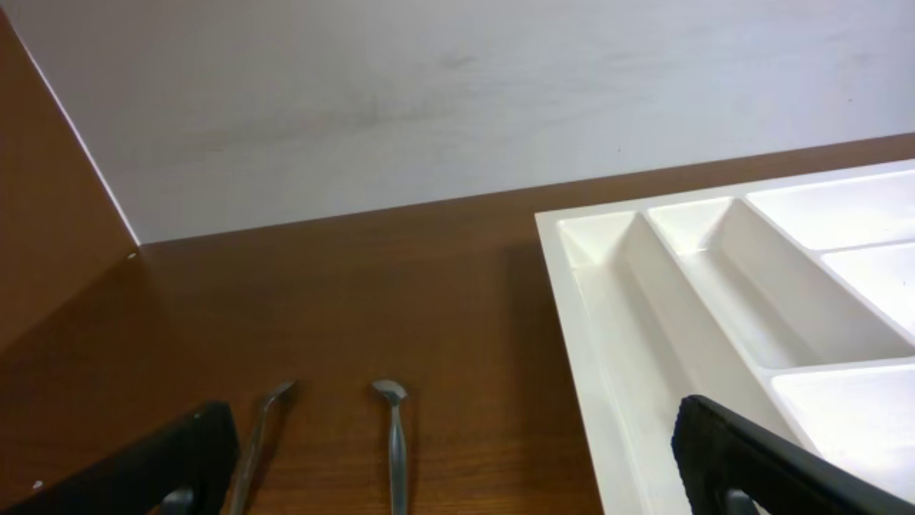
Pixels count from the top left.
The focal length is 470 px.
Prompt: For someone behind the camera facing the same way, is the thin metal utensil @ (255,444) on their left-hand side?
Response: yes

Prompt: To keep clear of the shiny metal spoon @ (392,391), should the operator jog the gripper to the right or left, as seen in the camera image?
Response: right

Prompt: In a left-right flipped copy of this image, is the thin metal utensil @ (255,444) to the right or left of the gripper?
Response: right

